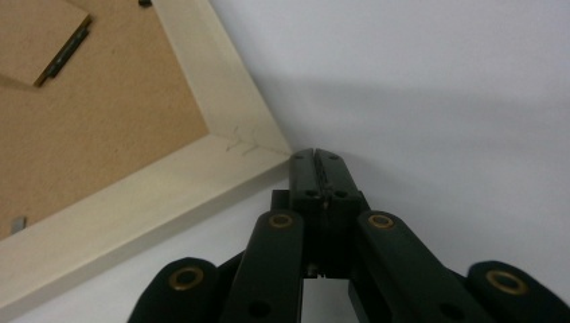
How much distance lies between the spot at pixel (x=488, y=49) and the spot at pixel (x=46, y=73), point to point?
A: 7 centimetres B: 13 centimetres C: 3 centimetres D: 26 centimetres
D

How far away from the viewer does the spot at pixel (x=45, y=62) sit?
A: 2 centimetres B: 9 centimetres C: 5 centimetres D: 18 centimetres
D

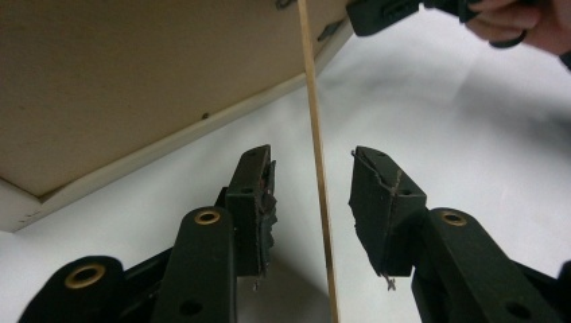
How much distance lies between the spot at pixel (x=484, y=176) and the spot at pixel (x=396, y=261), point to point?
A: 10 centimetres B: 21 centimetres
B

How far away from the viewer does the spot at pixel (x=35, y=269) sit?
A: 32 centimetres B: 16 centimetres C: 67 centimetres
B

